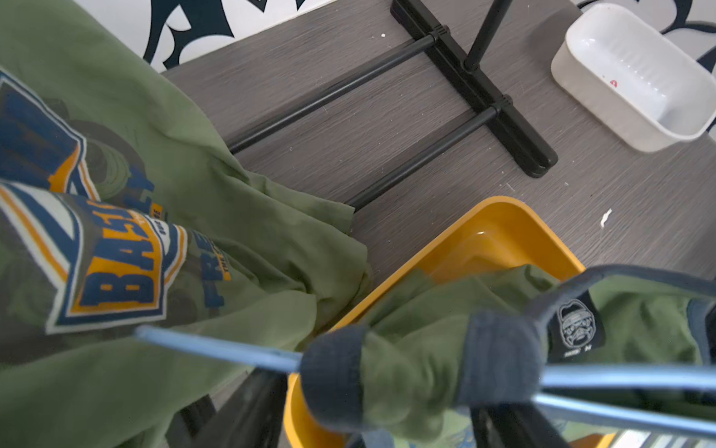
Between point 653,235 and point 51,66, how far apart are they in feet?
2.306

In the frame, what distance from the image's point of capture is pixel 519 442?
0.203 ft

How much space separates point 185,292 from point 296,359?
0.154m

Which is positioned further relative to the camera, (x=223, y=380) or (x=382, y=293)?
(x=382, y=293)

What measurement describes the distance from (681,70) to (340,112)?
1.925 ft

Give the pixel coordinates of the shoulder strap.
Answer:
(398, 370)

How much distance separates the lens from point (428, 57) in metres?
0.508

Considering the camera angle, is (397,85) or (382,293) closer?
(382,293)

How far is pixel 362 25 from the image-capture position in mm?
523

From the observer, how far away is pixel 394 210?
0.435 meters

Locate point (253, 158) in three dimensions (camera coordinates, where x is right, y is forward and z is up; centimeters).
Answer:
(-15.1, 44.5, 9.1)

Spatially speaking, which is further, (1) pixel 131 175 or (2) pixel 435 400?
(1) pixel 131 175

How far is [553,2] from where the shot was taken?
22.19 inches

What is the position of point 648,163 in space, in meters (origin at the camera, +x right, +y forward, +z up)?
(0.483, 0.478, 0.095)

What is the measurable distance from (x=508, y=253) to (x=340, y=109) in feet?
1.047

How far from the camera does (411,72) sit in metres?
0.498

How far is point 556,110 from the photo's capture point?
49.5 centimetres

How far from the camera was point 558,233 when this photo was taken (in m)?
0.438
